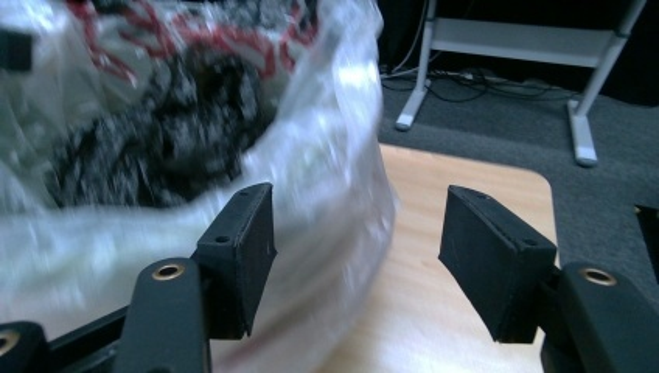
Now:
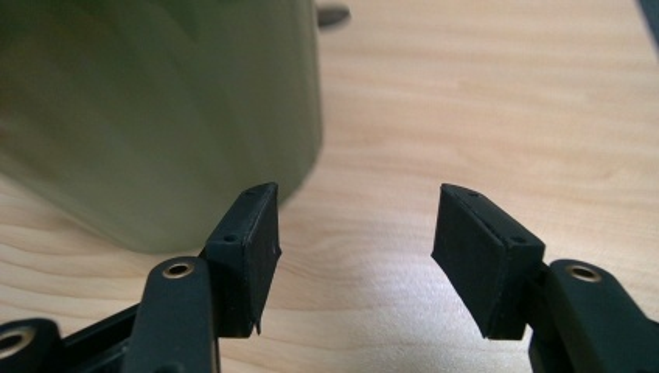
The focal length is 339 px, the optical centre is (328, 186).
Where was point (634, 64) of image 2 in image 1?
hidden
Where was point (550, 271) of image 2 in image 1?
on the gripper
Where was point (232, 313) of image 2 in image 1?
on the gripper
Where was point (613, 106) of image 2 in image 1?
hidden
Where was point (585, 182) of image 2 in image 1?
[496, 359]
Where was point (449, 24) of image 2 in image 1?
[423, 201]
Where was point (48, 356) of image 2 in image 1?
on the gripper
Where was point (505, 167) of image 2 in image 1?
[446, 339]
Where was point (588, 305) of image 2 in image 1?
on the gripper
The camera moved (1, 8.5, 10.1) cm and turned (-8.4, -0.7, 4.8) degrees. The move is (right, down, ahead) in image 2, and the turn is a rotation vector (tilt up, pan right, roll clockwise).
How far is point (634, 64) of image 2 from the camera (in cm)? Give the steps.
Match in image 1: hidden, so can't triangulate
Depth by eye ≈ 22.0 cm
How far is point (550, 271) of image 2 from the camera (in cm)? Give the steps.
Match in image 1: it moves with the camera, so can't triangulate
Depth by eye ≈ 6.5 cm
